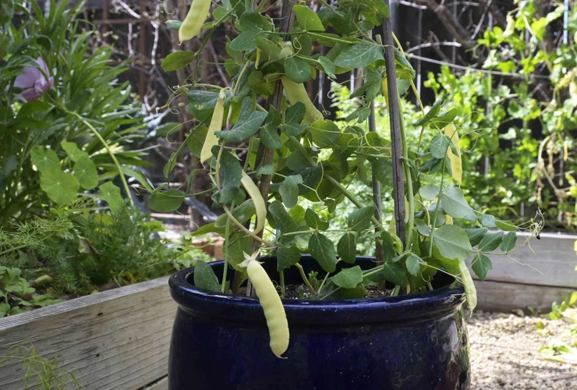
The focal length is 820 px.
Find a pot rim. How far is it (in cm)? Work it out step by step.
Pixel: (316, 306)
Edges: (173, 297), (458, 306)
Size in pixels = sqrt((458 - 173)^2 + (306 - 297)^2) = 285 px
Real size: about 33.4 cm
Distance from the camera = focal length * real size / size in pixels = 820 * 33.4 / 285 = 96.1 cm
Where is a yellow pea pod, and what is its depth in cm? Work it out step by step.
Pixel: (269, 305)
Edges: (252, 256), (284, 351)
Size in pixels = sqrt((284 - 252)^2 + (351 - 256)^2) = 100 px
Real size: about 11.4 cm
Distance from the camera = focal length * real size / size in pixels = 820 * 11.4 / 100 = 93.5 cm
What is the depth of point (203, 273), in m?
1.081
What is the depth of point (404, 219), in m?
1.081
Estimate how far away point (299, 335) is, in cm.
95.4
